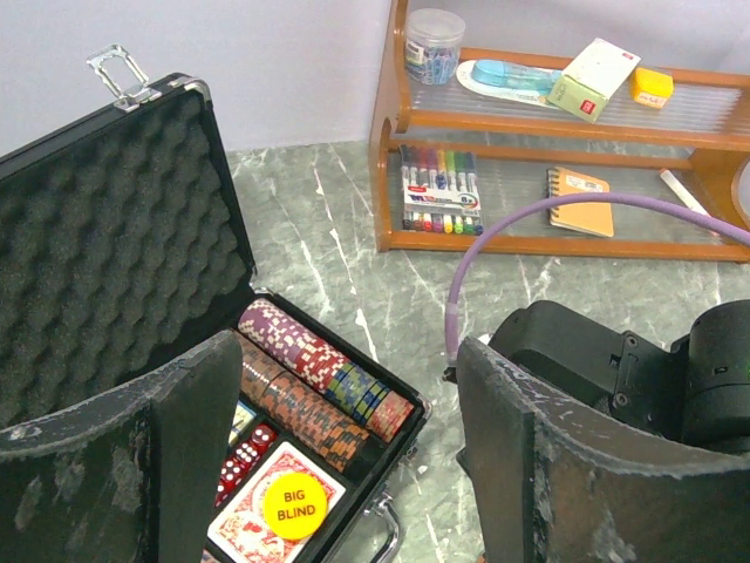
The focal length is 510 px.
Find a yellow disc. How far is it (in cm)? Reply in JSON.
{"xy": [295, 503], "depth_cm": 38.6}
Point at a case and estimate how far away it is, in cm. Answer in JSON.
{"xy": [65, 269], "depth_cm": 33.8}
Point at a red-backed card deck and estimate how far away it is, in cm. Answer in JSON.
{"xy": [240, 534], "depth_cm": 37.7}
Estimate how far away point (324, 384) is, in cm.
44.2
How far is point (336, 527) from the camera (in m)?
0.38
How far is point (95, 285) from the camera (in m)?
0.36
